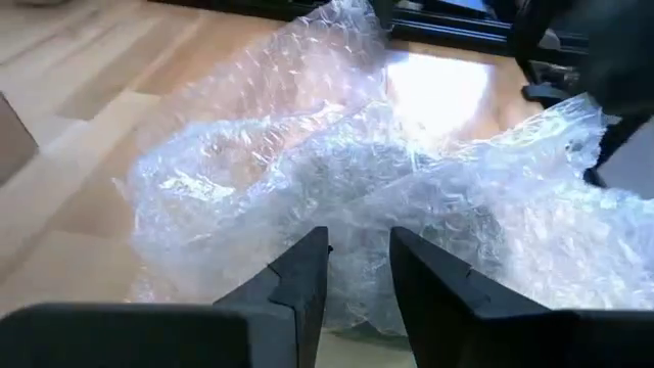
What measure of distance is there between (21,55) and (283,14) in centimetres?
30.9

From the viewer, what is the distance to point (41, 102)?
30.6cm

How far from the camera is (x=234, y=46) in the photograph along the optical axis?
414mm

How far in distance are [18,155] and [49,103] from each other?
89mm

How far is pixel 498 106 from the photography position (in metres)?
0.383

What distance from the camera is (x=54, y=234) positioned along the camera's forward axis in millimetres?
213

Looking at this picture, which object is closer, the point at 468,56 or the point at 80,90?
the point at 80,90

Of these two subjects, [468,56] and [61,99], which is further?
[468,56]

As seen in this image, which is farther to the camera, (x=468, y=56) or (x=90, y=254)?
(x=468, y=56)

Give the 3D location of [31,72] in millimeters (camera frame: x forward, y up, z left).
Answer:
(339, 120, 309)

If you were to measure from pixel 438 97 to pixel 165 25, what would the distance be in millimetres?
375

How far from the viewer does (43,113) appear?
296 mm

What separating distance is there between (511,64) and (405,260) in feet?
1.560

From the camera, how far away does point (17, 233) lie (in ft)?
0.692

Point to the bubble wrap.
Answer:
[337, 184]

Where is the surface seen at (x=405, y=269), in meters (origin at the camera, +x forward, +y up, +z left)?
(0.089, -0.022, -0.020)

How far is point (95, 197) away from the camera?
0.236 metres

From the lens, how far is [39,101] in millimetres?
307
